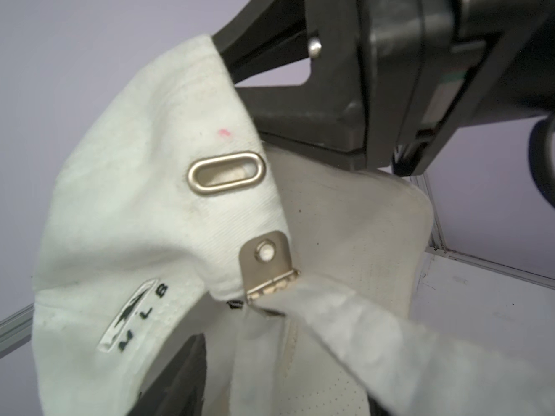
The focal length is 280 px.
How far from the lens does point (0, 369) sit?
0.433m

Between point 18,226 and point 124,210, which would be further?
point 18,226

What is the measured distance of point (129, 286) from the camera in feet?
0.396

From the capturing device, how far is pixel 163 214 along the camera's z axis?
0.326 ft

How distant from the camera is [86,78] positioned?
42.0 centimetres

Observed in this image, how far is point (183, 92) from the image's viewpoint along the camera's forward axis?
10.2 centimetres

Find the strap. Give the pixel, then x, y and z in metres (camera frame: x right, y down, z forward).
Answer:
(394, 335), at (0.026, 0.027, 0.064)

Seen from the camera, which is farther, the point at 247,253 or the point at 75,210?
the point at 75,210

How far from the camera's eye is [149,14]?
441 mm

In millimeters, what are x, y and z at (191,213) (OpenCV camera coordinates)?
(-28, 1, 94)

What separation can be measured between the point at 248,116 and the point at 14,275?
0.499 meters

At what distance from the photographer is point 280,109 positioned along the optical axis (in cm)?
9.1

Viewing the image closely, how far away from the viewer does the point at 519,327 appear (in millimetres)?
505

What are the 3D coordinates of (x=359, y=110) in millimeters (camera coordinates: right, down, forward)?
(21, -24, 71)

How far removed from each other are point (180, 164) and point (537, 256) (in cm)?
78.9

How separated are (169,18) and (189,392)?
52.2 cm

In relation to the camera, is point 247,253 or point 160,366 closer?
point 247,253

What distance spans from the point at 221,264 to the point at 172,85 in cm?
6.6
